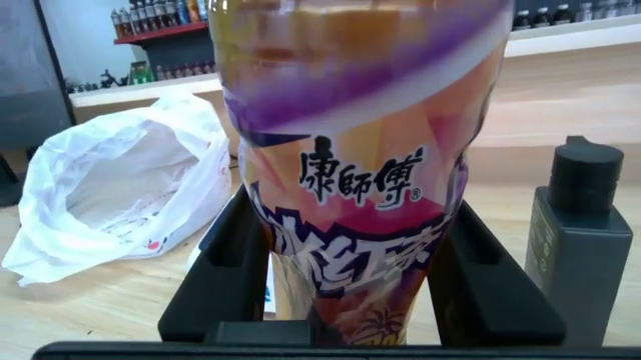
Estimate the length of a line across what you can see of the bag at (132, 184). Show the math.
Physical size ≈ 29.4 cm
Edge pixels: (20, 218), (228, 155)
Size in the image = √((228 − 20)² + (218 − 155)²) = 217 px
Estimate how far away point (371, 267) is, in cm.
8.2
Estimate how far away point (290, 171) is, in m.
0.07
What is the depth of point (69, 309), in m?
0.37
